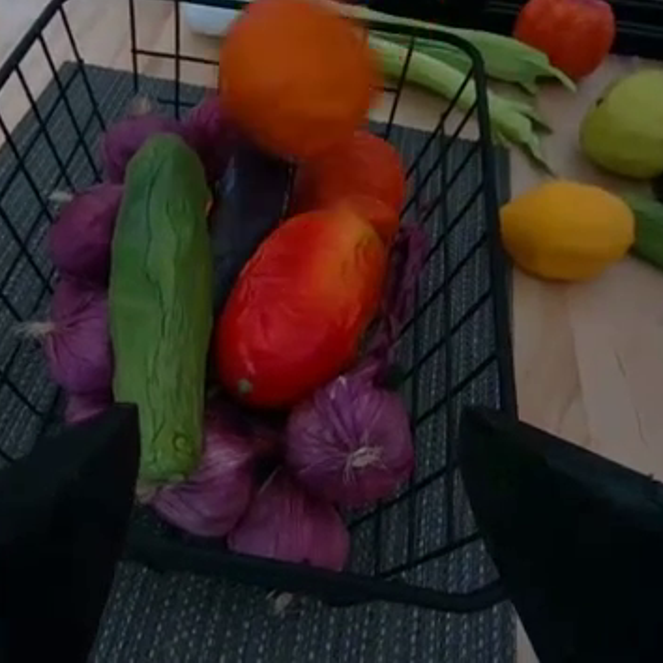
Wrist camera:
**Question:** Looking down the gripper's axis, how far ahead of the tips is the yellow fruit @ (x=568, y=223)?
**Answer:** ~26.0 centimeters.

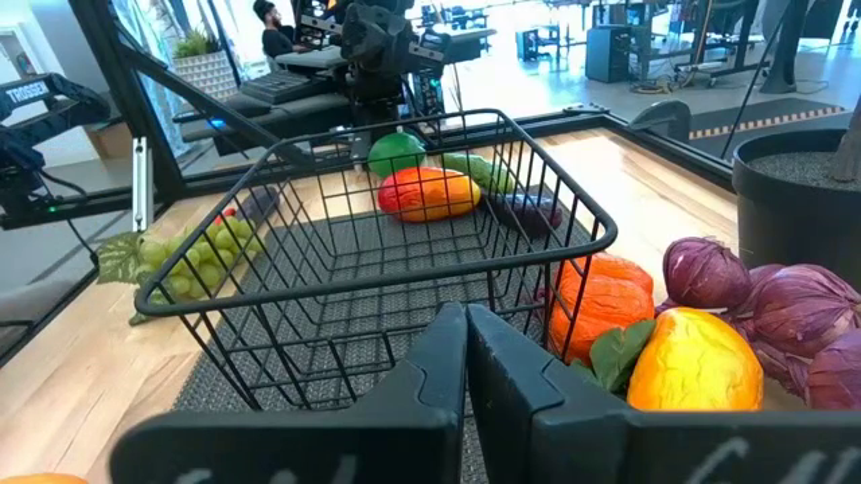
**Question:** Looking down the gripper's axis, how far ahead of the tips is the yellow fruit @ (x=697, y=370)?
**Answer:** ~7.9 centimeters.

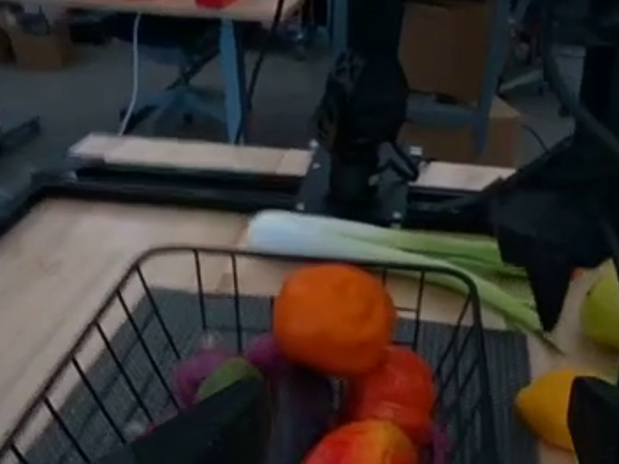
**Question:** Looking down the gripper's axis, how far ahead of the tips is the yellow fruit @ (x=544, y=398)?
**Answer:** ~26.4 centimeters.

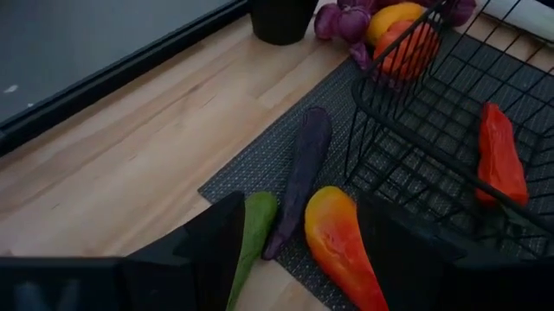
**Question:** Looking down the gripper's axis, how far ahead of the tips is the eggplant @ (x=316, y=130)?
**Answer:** ~17.5 centimeters.

